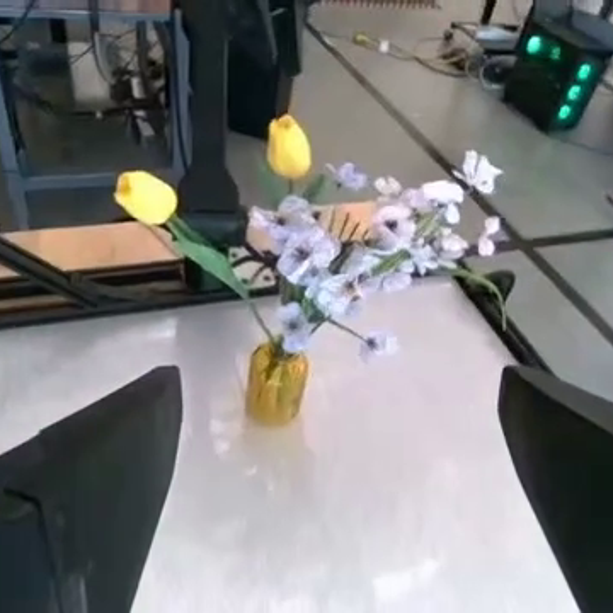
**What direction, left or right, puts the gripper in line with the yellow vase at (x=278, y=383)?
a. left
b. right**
a

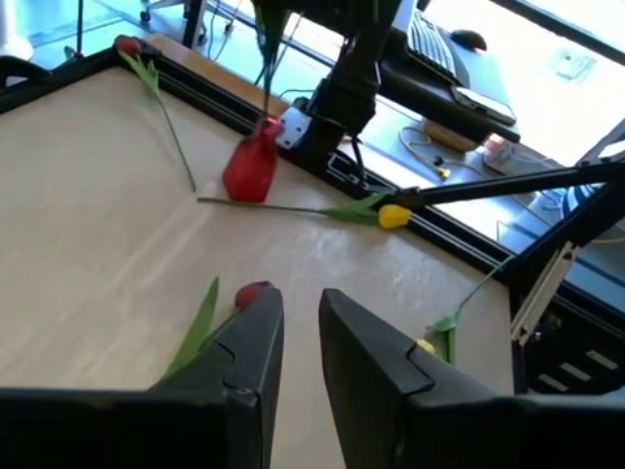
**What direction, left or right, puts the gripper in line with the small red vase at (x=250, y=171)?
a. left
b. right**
a

